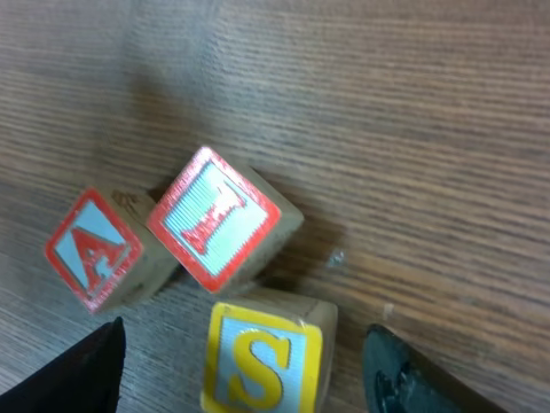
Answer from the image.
Query: What distance separates the surface at (519, 147) from the camera? Give it in centimeters. No need to be exact. Return JSON.
Result: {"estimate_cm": 11}
Query: What distance separates the surface at (41, 187) from the camera? Give it in centimeters. No need to be exact. Return JSON.
Result: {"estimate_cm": 15}
Query: What distance separates the surface at (486, 263) from the camera? Give it in centimeters. No need to be exact. Return JSON.
Result: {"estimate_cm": 11}
Query: What distance separates the surface at (122, 75) from the camera? Give it in centimeters. No need to be exact. Return JSON.
Result: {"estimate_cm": 15}
Query: What distance separates the surface at (382, 255) from the camera? Give it in centimeters. No need to be exact. Return JSON.
Result: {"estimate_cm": 12}
Query: What distance separates the surface at (41, 182) from the camera? Give it in centimeters. No need to be exact. Return JSON.
Result: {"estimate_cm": 16}
Query: how far is it the surface at (122, 75) to the surface at (390, 228)
Give it in centimeters. No need to be exact. Return JSON.
Result: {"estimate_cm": 12}
Query: How far does the camera sit from the surface at (390, 228)? Give it in centimeters. No need to be exact. Return JSON.
Result: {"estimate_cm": 12}
